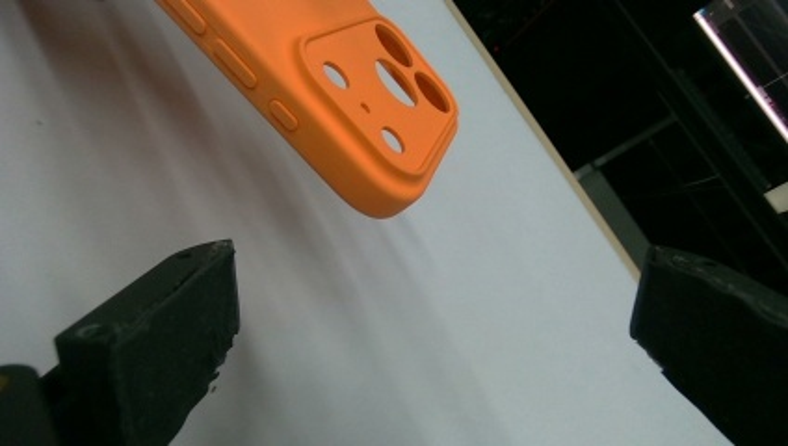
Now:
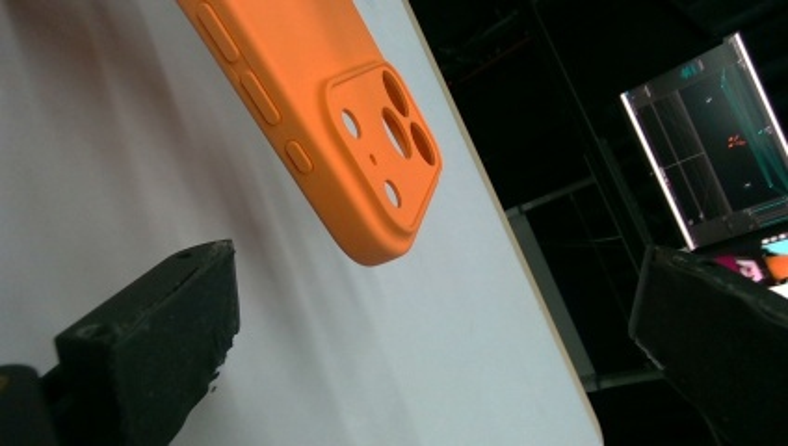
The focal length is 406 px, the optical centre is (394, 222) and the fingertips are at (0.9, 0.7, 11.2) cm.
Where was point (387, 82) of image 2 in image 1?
[382, 35]
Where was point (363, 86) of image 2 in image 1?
[350, 40]
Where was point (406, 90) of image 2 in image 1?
[407, 41]
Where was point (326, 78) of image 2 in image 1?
[301, 35]
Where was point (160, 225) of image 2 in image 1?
[199, 219]
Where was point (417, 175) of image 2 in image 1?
[425, 122]
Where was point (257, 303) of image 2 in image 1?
[303, 282]
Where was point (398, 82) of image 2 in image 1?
[397, 35]
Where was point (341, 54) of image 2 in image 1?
[320, 11]
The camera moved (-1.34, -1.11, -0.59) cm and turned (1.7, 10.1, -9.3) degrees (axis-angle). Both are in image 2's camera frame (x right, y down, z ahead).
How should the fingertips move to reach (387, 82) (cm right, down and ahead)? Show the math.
In image 1: (382, 35)
Lens distortion: small
Without the rotation = (382, 35) rotated by (-1.7, -10.1, 9.3) degrees = (340, 42)
Disparity in x = 340 − 387 = -47 px
Pixels from centre = 340 − 394 = -54 px
Depth = (focal length × move right − pixels from centre × move ahead) ÷ disparity = (406 × (-1.34) − (-54) × (-0.59)) ÷ (-47) = (-544.04 − 31.86) ÷ (-47) = -575.9 ÷ (-47) = 12.3 cm
Right of the camera = (x − centre x) × depth ÷ focal length = (387 − 394) × 12.3 ÷ 406 = -0.2 cm
Down from the camera = (y − centre y) × depth ÷ focal length = (82 − 222) × 12.3 ÷ 406 = -4.2 cm
From the fingertips = (right, down, depth) − fingertips = (-0.2, -4.2, 12.3) − (0.9, 0.7, 11.2) = (-1.1, -4.9, 1.1) cm
If I closed now, would that point be between the fingertips? no
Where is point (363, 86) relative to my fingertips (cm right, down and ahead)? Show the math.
In image 1: (350, 40)
Lens distortion: small
Without the rotation = (350, 40) rotated by (-1.7, -10.1, 9.3) degrees = (307, 39)
Disparity in x = 307 − 363 = -56 px
Pixels from centre = 307 − 394 = -87 px
Depth = (focal length × move right − pixels from centre × move ahead) ÷ disparity = (406 × (-1.34) − (-87) × (-0.59)) ÷ (-56) = (-544.04 − 51.33) ÷ (-56) = -595.37 ÷ (-56) = 10.6 cm
Right of the camera = (x − centre x) × depth ÷ focal length = (363 − 394) × 10.6 ÷ 406 = -0.8 cm
Down from the camera = (y − centre y) × depth ÷ focal length = (86 − 222) × 10.6 ÷ 406 = -3.6 cm
From the fingertips = (right, down, depth) − fingertips = (-0.8, -3.6, 10.6) − (0.9, 0.7, 11.2) = (-1.7, -4.3, -0.6) cm
If I closed now, would that point be between the fingertips? no
